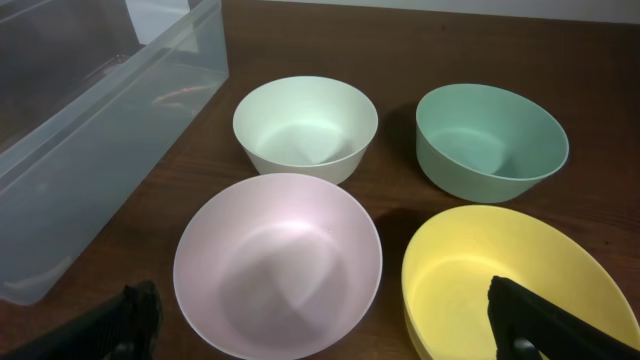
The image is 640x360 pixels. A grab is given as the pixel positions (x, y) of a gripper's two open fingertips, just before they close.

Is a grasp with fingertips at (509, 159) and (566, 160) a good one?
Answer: Yes

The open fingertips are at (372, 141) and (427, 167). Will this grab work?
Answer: No

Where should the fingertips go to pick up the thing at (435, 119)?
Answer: [[391, 119], [444, 139]]

